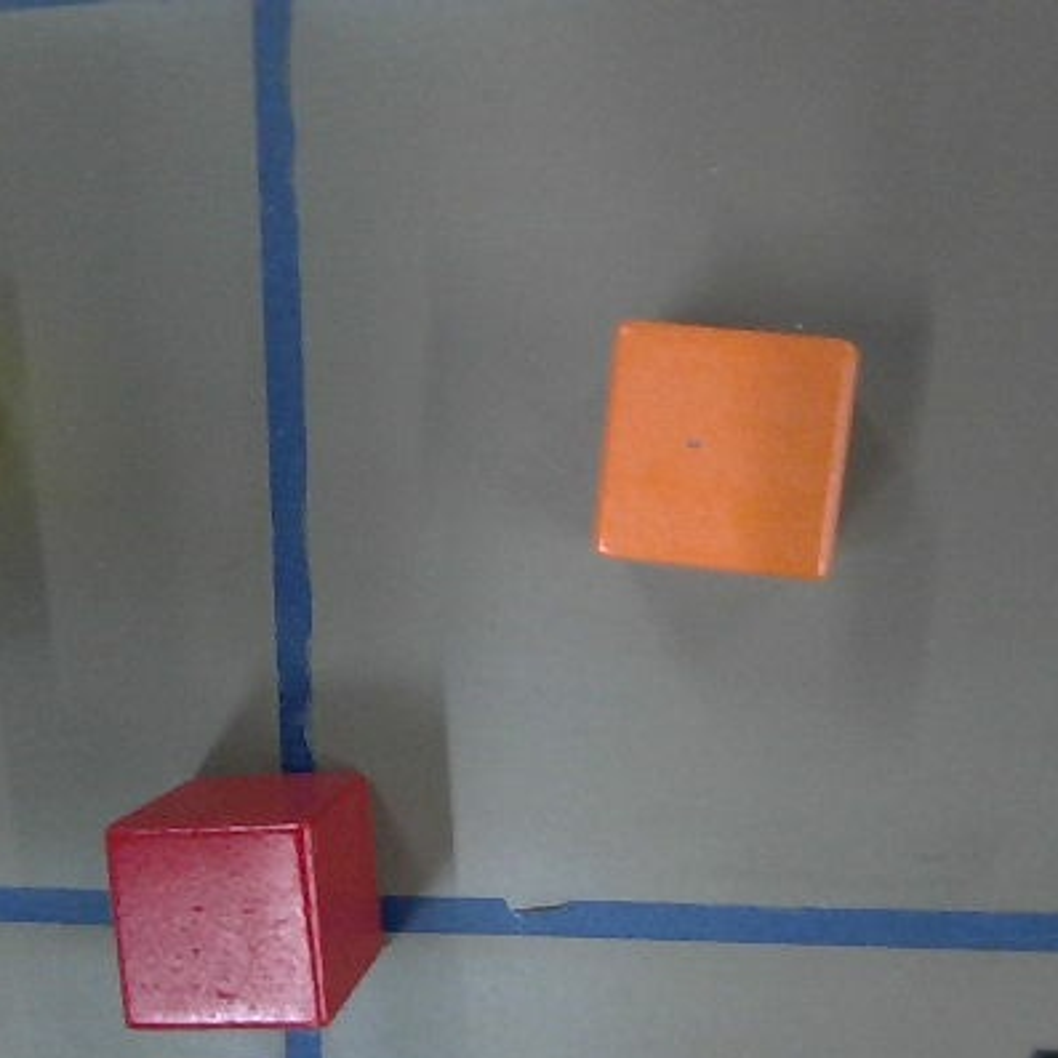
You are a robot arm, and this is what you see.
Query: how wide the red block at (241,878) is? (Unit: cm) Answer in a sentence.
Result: The real width of the red block at (241,878) is roughly 6.4 centimeters.
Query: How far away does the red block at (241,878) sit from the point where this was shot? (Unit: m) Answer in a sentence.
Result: Relative to the camera, the red block at (241,878) sits at a depth of 0.277 meters.
